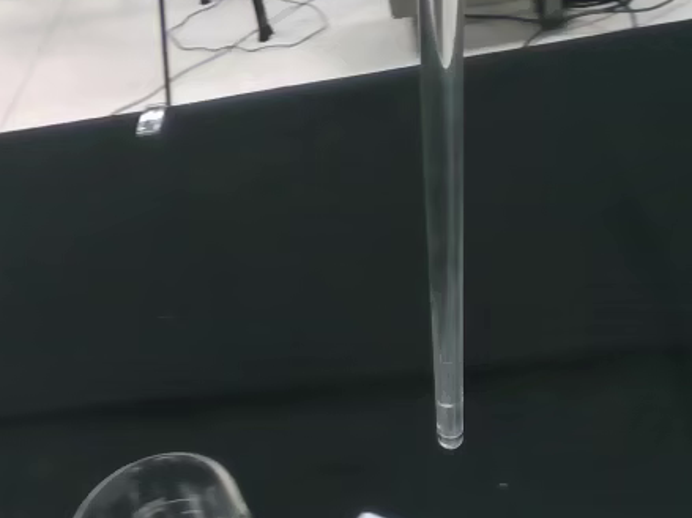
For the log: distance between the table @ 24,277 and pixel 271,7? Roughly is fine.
217 centimetres.
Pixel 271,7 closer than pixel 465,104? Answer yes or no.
No.
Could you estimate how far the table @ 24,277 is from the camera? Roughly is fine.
67 centimetres.
